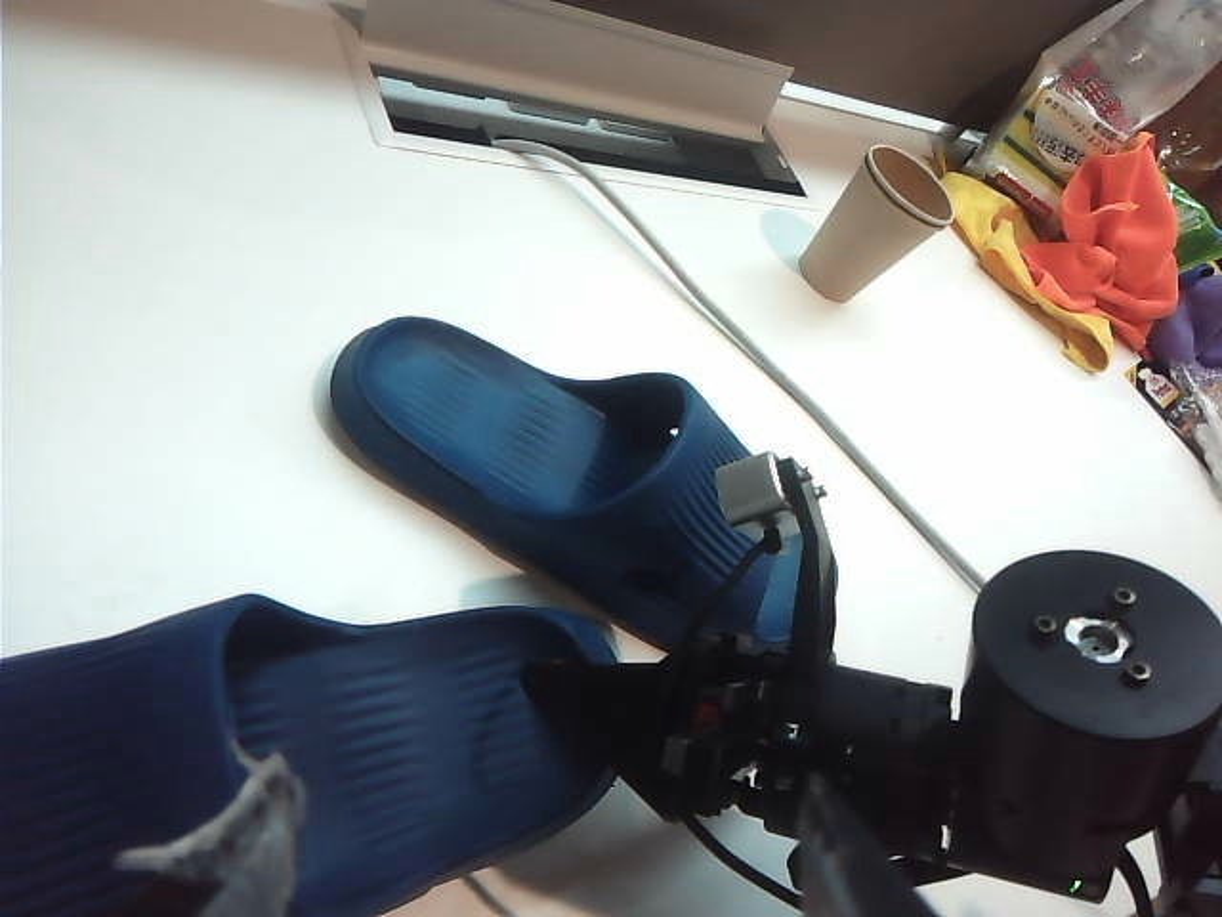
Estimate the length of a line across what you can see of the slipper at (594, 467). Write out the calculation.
Actual size ≈ 20.6 cm
Edge pixels: (368, 331), (741, 556)
Apparent size = √((741 − 368)² + (556 − 331)²) = 436 px
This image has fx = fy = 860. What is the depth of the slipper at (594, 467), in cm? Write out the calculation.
Depth = focal length × actual size ÷ apparent size = 860 × 20.6 ÷ 436 = 40.6 cm
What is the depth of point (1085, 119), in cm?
82.8
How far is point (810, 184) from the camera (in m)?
0.77
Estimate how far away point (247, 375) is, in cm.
40.1
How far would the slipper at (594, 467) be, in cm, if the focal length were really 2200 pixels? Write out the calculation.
Depth = focal length × actual size ÷ apparent size = 2200 × 20.6 ÷ 436 = 103.9 cm
